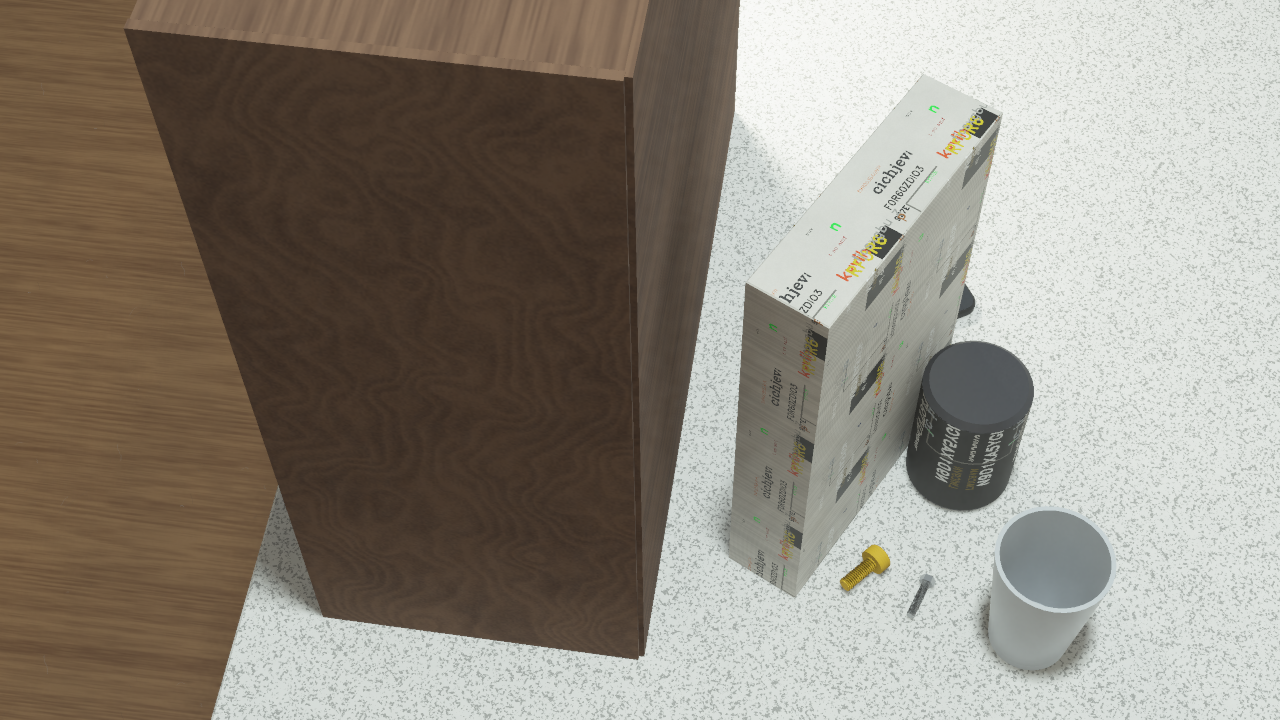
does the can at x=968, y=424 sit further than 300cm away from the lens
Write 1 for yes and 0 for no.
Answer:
0
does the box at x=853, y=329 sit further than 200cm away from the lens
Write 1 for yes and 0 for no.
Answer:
0
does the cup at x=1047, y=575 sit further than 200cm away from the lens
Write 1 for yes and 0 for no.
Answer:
0
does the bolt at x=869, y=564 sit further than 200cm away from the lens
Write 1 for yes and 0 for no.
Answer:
0
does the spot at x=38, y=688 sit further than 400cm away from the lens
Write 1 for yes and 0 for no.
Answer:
0
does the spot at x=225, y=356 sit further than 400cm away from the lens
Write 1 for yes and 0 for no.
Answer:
0
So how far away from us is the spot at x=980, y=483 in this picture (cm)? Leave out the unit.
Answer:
126
